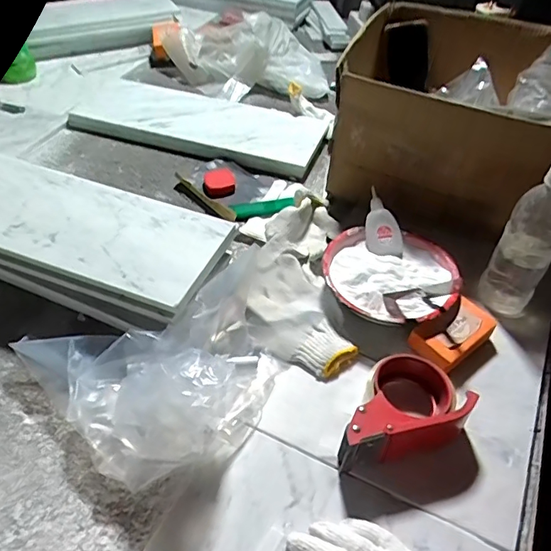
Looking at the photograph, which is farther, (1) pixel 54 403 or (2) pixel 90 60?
(2) pixel 90 60

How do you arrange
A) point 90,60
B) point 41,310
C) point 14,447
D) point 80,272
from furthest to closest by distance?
1. point 90,60
2. point 41,310
3. point 80,272
4. point 14,447

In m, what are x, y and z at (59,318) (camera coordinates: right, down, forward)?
(-0.277, 0.055, 0.644)

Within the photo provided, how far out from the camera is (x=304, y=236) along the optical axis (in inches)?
29.62

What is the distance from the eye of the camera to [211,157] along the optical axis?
0.905 m

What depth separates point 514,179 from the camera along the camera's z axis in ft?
2.101

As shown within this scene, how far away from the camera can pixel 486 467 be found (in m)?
0.516

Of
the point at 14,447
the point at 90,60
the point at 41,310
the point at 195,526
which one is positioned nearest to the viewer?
the point at 195,526

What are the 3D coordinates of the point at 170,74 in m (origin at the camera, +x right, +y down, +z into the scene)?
(-0.245, -0.467, 1.172)

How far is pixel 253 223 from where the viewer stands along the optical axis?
2.542 ft

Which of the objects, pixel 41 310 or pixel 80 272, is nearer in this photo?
pixel 80 272

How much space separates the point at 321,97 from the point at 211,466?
2.767 feet

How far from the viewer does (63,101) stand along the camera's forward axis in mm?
1019

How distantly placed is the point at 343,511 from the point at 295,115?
75.9 cm

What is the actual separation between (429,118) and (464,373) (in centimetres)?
34.7

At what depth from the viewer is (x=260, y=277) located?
66.8 centimetres

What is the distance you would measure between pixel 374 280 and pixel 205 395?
28.1 cm

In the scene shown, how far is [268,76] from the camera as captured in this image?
110.4 centimetres

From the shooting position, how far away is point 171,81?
1.151 meters

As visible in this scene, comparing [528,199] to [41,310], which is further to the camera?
[41,310]

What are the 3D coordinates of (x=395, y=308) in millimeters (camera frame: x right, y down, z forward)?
(146, 40, 615)

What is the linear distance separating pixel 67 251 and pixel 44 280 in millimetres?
48

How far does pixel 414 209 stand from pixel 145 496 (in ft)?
1.844
